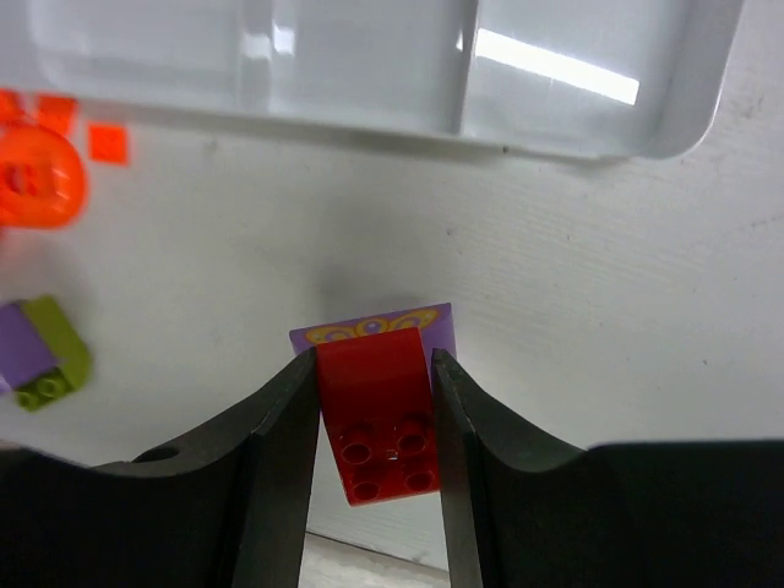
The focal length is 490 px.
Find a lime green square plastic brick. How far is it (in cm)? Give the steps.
Position in the image: (42, 311)
Edges: (36, 299), (86, 381)
Size in pixels = √((86 − 36)² + (381 − 299)²) = 96 px
Physical size ≈ 4.5 cm
Distance = focal length × physical size / size in pixels = 490 × 4.5 / 96 = 23.0 cm
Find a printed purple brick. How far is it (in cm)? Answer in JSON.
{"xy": [26, 355], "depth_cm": 19.5}
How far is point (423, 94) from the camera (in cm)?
19.4
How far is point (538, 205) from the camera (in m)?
0.204
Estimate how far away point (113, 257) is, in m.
0.225
